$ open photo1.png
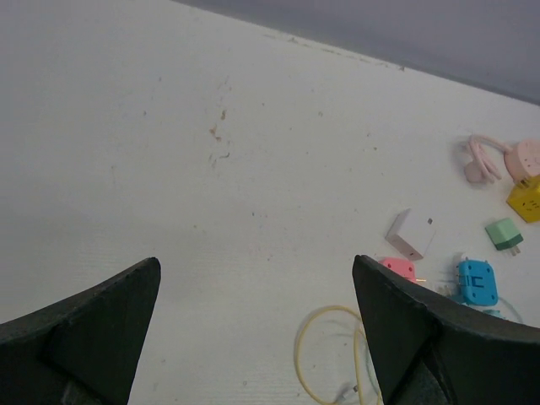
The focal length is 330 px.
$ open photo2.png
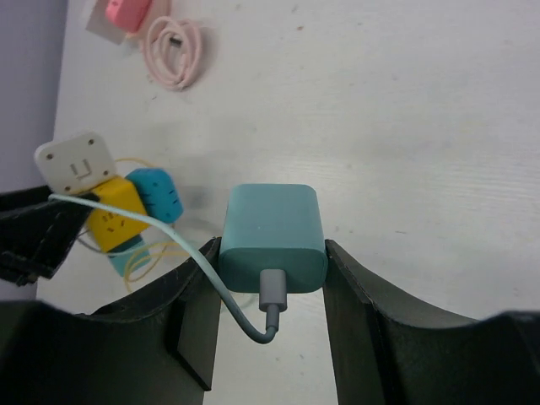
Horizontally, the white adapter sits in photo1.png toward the right.
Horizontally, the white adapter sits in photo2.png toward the left.
